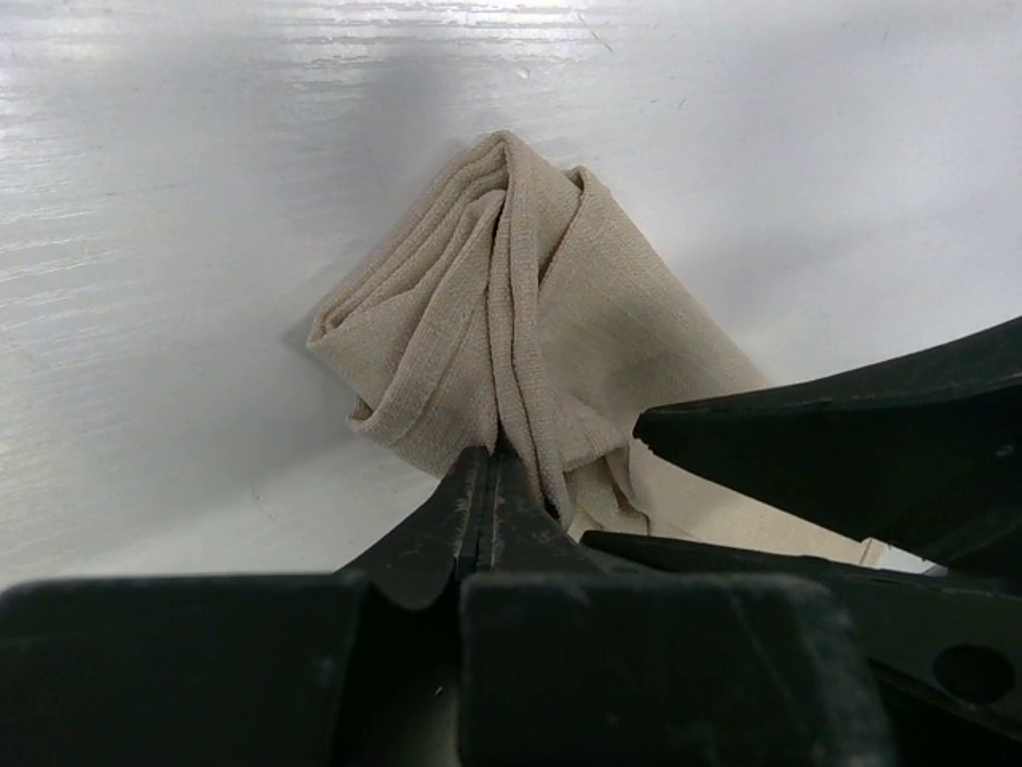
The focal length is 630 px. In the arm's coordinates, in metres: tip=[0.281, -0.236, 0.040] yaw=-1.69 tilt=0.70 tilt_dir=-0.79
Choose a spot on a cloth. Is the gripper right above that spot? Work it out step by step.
Cloth: at (516, 307)
Going straight down, the gripper lands at: (444, 417)
Gap right in the image ~ 0.009 m
Gap up in the image ~ 0.035 m
Image right, in the arm's axes = (cos(yaw), sin(yaw)) = (cos(-1.69), sin(-1.69)) = (-0.119, -0.993)
Image up, in the arm's axes = (-sin(yaw), cos(yaw)) = (0.993, -0.119)
Move = gap right * image right + gap up * image up = 0.009 * (-0.119, -0.993) + 0.035 * (0.993, -0.119) = (0.034, -0.013) m
Target = tip + move = (0.281, -0.236) + (0.034, -0.013) = (0.315, -0.249) m
Distance to move = sqrt(0.034**2 + (-0.013)**2) = 0.036 m
Lined up (within 0.02 m)? 0.036 >= 0.02, so no
